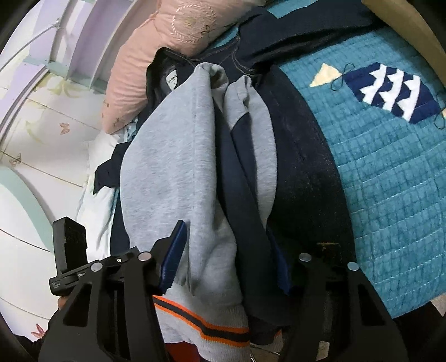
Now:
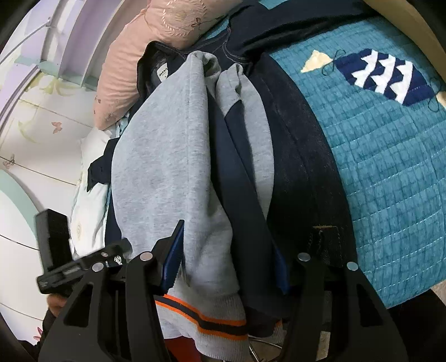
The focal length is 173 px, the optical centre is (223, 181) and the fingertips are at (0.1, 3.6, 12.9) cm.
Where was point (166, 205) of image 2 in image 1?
[170, 216]
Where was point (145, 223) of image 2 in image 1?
[154, 231]
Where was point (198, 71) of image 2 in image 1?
[205, 84]
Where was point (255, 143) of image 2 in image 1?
[259, 156]
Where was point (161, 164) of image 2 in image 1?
[168, 176]
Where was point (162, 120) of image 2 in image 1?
[170, 132]
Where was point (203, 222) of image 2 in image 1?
[208, 235]
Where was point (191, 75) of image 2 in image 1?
[198, 88]
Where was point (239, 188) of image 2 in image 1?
[242, 202]
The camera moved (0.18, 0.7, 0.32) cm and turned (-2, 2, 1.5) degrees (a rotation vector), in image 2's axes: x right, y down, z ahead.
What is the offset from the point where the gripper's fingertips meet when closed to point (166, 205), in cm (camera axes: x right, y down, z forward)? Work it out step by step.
Match in image 1: (170, 216)
Lens distortion: small
Corrected for the turn = (170, 216) rotated by (2, -2, -1.5) degrees = (165, 212)
Parallax in y = 212 - 205 = 7 px, too small to triangulate
Estimated depth ≈ 12.8 cm
Right of the camera ≈ -4.4 cm
Down from the camera ≈ 1.9 cm
From the fingertips = (right, down, depth) - fingertips = (-4.4, 1.9, 12.8) - (0.1, 3.6, 12.9) = (-4.5, -1.7, -0.1) cm
Between the fingers? maybe
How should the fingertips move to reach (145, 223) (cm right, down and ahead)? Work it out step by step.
Match in image 1: (154, 231)
Lens distortion: small
Corrected for the turn = (154, 231) rotated by (2, -2, -1.5) degrees = (149, 227)
Parallax in x = 149 - 145 = 4 px, too small to triangulate
Estimated depth ≈ 14.3 cm
Right of the camera ≈ -7.1 cm
Down from the camera ≈ 3.8 cm
From the fingertips = (right, down, depth) - fingertips = (-7.1, 3.8, 14.3) - (0.1, 3.6, 12.9) = (-7.2, 0.2, 1.4) cm
Between the fingers? no
